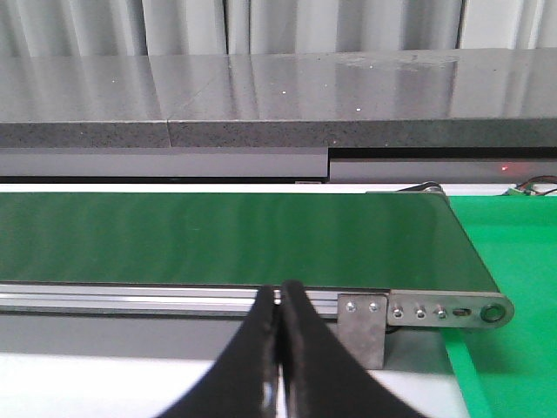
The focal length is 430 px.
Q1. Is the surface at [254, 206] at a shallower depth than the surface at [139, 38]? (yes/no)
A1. Yes.

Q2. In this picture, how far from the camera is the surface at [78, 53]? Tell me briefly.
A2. The surface at [78, 53] is at a depth of 1212 mm.

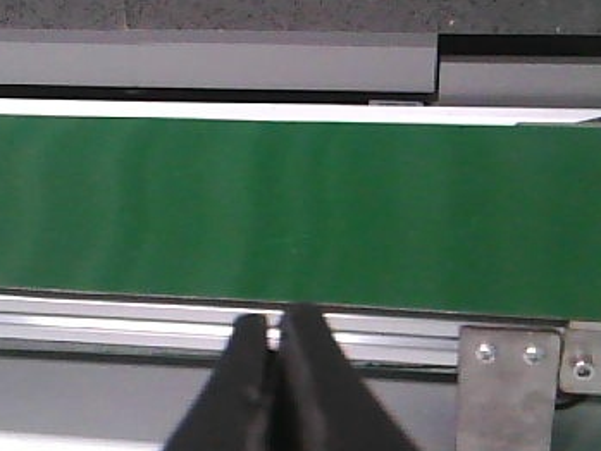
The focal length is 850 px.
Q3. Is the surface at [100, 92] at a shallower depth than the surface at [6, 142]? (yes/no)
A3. No.

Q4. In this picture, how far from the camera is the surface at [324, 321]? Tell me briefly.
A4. The surface at [324, 321] is at a depth of 108 mm.

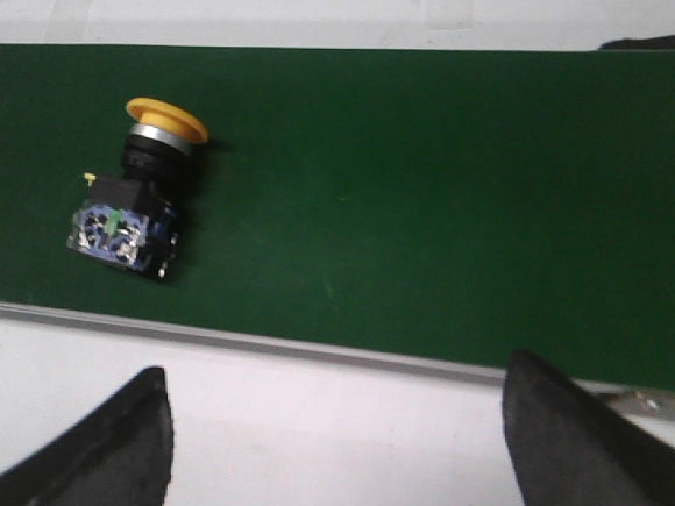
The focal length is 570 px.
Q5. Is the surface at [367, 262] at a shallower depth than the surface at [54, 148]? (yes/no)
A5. Yes.

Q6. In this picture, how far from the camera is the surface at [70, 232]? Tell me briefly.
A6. The surface at [70, 232] is at a depth of 285 mm.

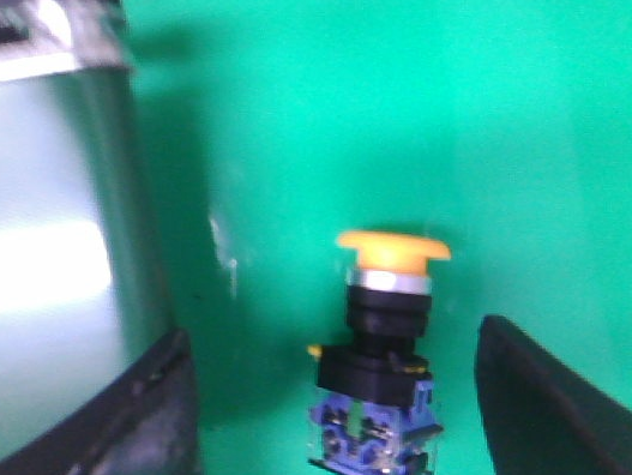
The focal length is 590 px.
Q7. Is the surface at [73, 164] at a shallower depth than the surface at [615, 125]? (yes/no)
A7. Yes.

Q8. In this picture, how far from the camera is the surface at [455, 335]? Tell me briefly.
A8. The surface at [455, 335] is at a depth of 226 mm.

